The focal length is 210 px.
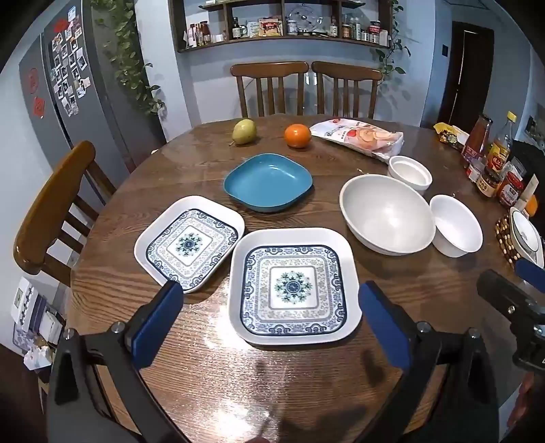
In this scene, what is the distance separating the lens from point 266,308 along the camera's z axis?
227 mm

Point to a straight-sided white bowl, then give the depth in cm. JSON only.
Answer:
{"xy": [410, 173], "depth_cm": 31.8}

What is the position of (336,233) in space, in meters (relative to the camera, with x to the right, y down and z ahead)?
(0.085, 0.015, 0.275)

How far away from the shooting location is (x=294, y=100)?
1193 mm

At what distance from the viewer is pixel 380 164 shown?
0.413 m

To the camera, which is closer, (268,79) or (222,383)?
(222,383)

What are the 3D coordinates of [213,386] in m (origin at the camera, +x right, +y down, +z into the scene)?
(-0.065, 0.175, 0.166)

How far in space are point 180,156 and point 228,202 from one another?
9.65 inches

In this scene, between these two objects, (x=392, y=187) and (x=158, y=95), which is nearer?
(x=392, y=187)

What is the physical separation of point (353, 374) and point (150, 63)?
1550 millimetres

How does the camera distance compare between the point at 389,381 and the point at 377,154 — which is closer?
the point at 389,381

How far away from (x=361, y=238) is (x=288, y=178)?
0.190 metres

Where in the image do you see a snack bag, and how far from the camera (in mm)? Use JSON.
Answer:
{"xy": [360, 136], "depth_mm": 409}

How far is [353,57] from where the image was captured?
97.5 cm

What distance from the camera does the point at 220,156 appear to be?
45.8 cm

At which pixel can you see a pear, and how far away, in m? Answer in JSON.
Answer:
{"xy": [244, 132], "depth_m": 0.453}

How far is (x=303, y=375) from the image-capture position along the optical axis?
0.571 feet

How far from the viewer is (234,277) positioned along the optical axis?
0.791 feet

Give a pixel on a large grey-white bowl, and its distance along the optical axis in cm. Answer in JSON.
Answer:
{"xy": [386, 212], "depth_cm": 29.6}

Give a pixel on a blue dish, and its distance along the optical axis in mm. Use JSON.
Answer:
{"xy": [267, 185], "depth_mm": 366}

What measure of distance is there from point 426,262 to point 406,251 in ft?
0.319

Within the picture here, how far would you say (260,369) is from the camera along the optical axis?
18.1cm

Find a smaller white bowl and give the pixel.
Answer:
(456,224)
